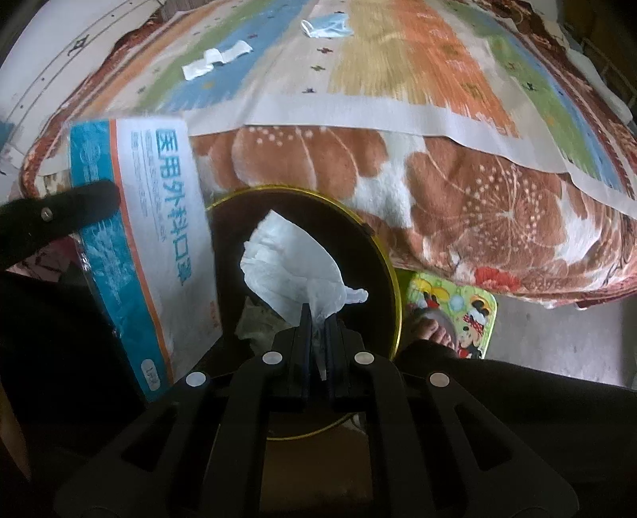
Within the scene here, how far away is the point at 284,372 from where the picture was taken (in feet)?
0.24

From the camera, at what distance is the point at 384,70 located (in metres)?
0.21

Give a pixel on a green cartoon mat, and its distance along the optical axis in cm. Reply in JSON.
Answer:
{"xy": [457, 311], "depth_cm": 41.9}

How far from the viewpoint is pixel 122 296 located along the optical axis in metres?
0.09

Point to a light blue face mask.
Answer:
(328, 26)

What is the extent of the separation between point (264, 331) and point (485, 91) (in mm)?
455

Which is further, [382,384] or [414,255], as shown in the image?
[414,255]

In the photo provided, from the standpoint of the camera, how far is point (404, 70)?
0.706 ft

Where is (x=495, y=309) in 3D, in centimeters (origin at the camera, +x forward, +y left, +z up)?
(41.0, -38.5, -12.2)

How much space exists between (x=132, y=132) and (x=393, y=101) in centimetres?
21.4

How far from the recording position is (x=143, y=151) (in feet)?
0.32

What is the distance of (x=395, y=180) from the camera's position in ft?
0.66

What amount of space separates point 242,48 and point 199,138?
0.19 m

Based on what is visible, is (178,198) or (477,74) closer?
(178,198)

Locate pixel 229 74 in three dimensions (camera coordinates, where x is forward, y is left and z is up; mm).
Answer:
(242, 111, 231)

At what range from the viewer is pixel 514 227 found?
0.624 feet

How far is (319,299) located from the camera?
11.6cm

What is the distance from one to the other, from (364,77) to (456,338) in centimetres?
43.2

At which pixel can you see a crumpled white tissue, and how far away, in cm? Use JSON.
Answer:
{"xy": [294, 271], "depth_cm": 13.0}

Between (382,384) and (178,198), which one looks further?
(178,198)
